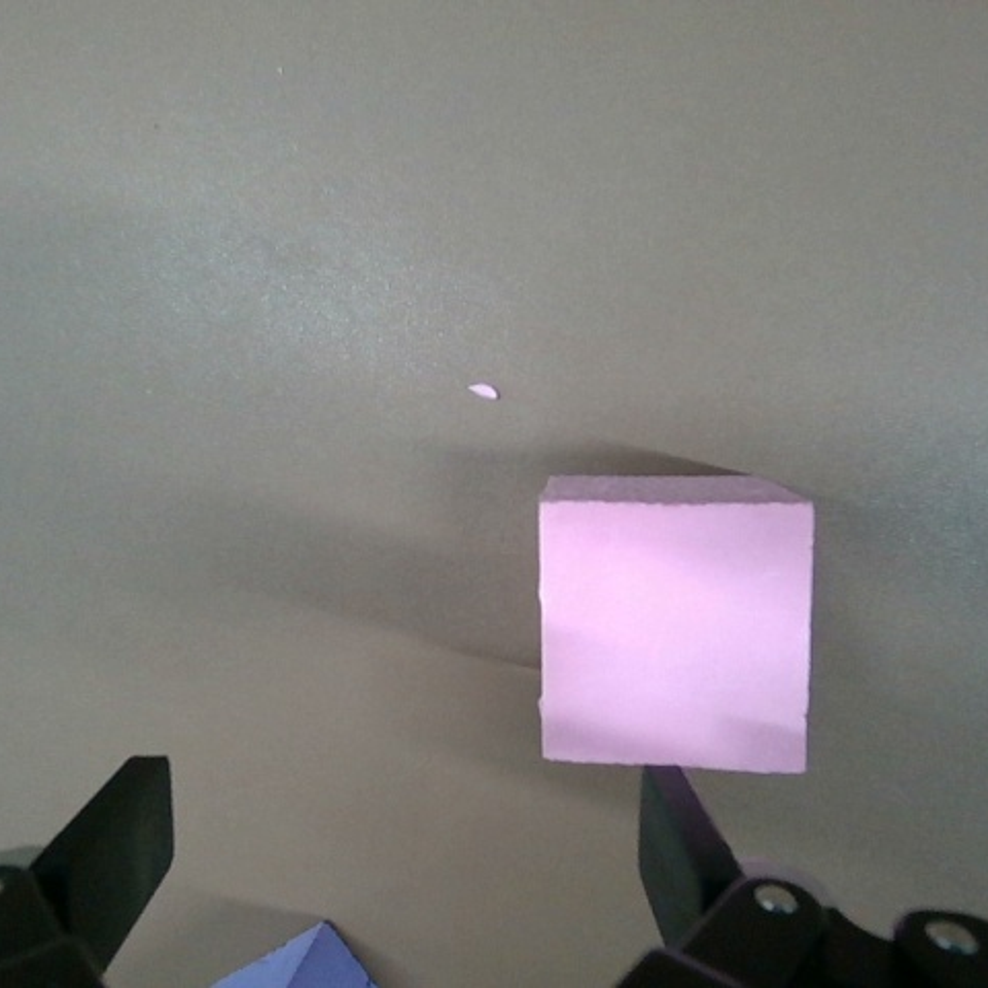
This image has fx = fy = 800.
### If the robot visits the pink block at (678, 577) first and then the light blue block at (315, 958), which way does it travel between them, left or right?
left

### Which side border of the image, left or right, has less space between it and the light blue block at (315, 958)?
left

